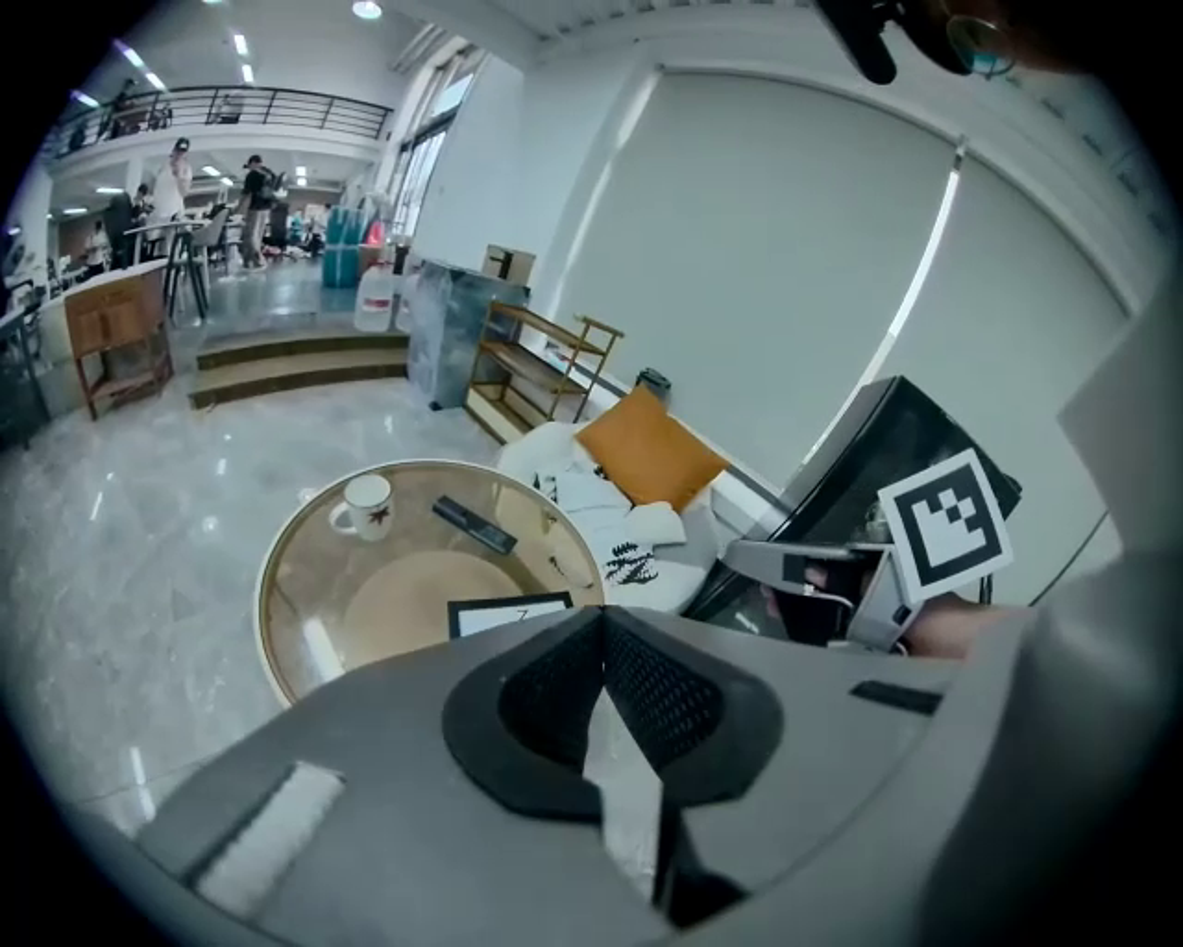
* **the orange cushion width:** 0.362 m
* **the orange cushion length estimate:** 0.511 m
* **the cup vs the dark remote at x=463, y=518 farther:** The dark remote
